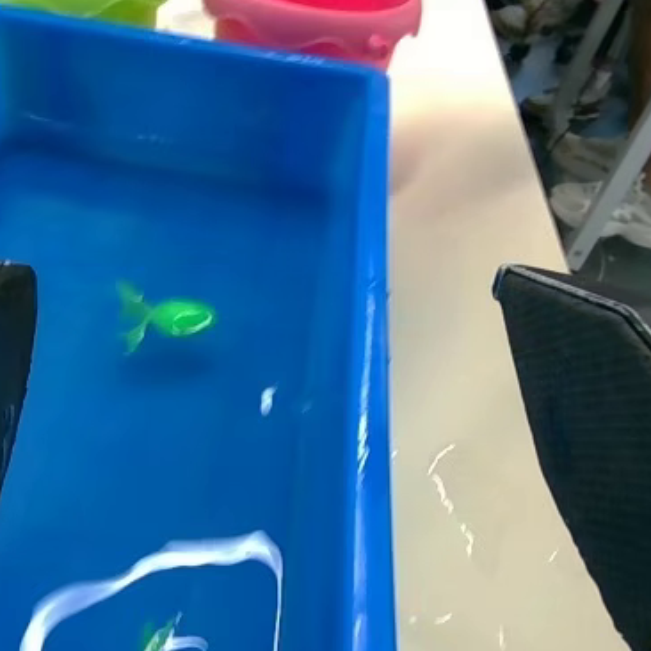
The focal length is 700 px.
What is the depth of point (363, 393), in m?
0.165
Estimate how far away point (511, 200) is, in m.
0.387
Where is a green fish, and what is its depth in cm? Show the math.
Position in the image: (180, 319)
Edges: (129, 317), (208, 306)
Size in pixels = √((208 − 129)² + (317 − 306)²) = 80 px
True size ≈ 2.9 cm
Depth = focal length × true size / size in pixels = 700 × 2.9 / 80 = 25.4 cm
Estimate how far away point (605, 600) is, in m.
0.074
